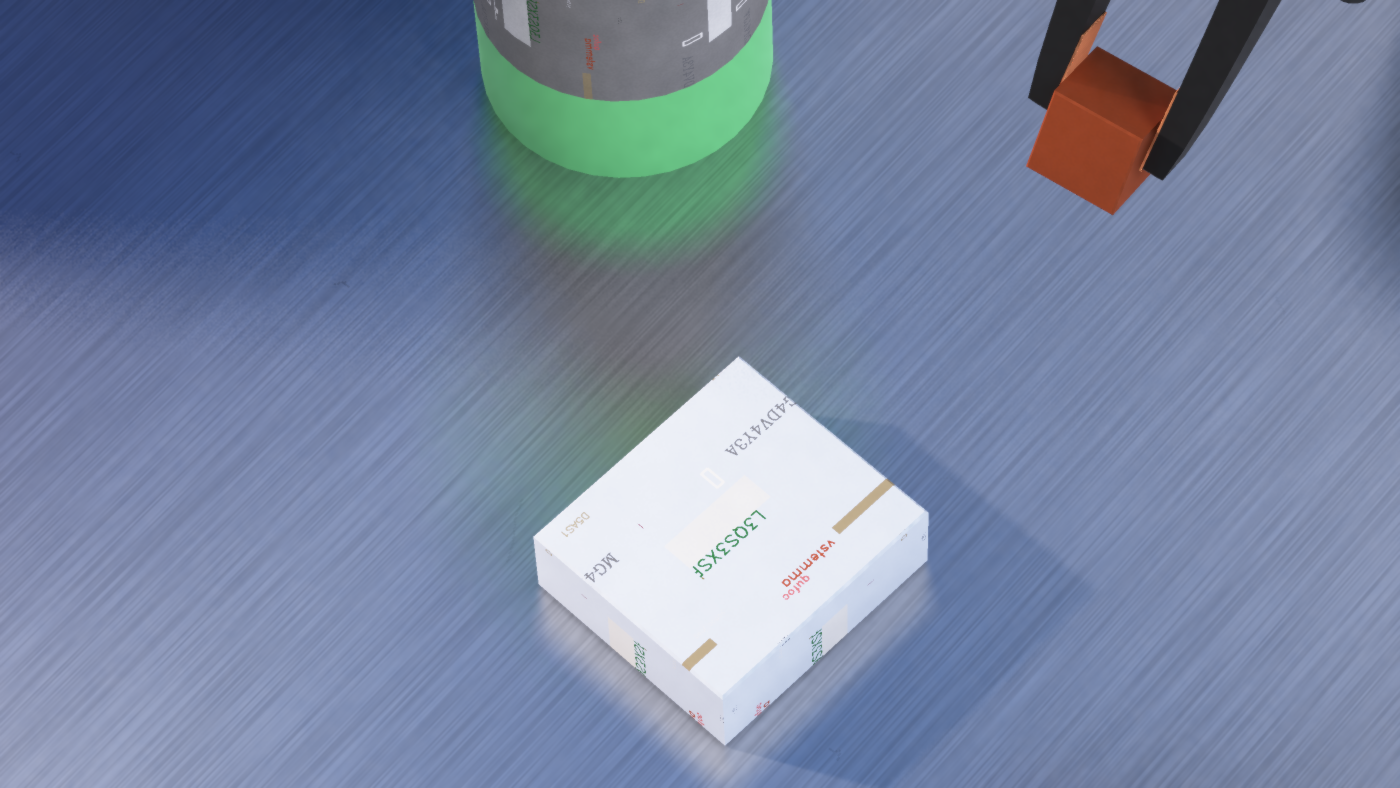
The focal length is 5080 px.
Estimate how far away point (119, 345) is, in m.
1.479
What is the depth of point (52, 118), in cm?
152.1
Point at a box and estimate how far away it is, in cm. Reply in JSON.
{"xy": [732, 549], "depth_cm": 140.5}
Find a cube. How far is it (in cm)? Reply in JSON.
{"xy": [1100, 130], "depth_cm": 122.8}
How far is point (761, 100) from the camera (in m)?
1.517
